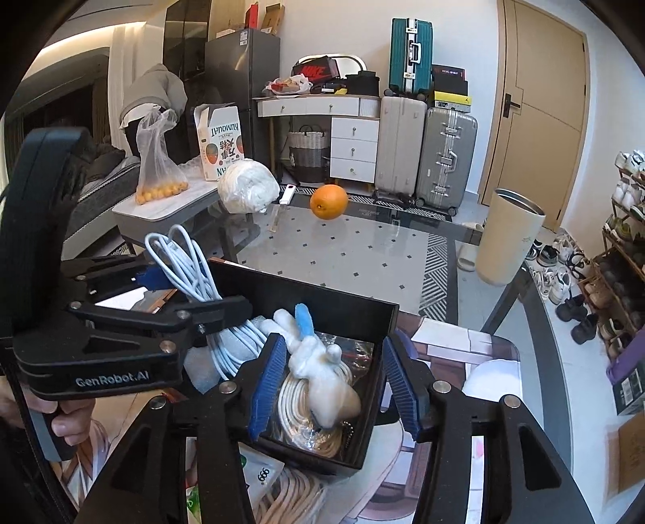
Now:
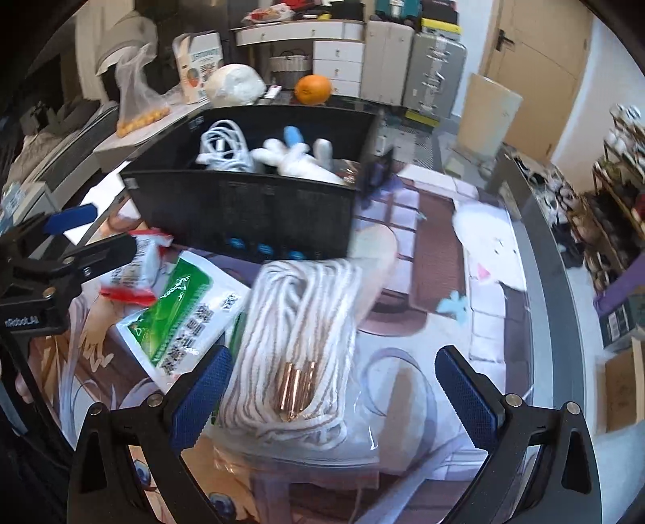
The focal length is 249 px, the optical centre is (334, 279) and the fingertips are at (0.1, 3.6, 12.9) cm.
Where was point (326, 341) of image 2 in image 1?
out of view
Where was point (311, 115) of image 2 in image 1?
[324, 296]
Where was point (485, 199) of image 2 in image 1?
[498, 350]
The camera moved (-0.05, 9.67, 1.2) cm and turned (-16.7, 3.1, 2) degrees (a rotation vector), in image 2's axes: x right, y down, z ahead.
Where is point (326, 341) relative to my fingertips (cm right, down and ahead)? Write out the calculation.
Match in image 1: out of view, so can't triangulate
Depth by eye ≈ 11.2 cm
Right of the camera = (x - centre x) × depth / focal length = (326 - 334) × 11.2 / 249 = -0.4 cm
Down from the camera = (y - centre y) × depth / focal length = (341 - 279) × 11.2 / 249 = 2.8 cm
From the fingertips = (right, down, depth) - fingertips = (-0.4, 2.8, 11.2) - (0.1, 3.6, 12.9) = (-0.5, -0.8, -1.7) cm
Is that point where the fingertips would close? maybe
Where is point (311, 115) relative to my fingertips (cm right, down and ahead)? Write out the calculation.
Match in image 1: (324, 296)
Lens distortion: too large to triangulate
Depth by eye ≈ 17.6 cm
Right of the camera ≈ -1.9 cm
Down from the camera ≈ -13.8 cm
From the fingertips = (right, down, depth) - fingertips = (-1.9, -13.8, 17.6) - (0.1, 3.6, 12.9) = (-2.0, -17.4, 4.7) cm
Is that point where the fingertips would close? no
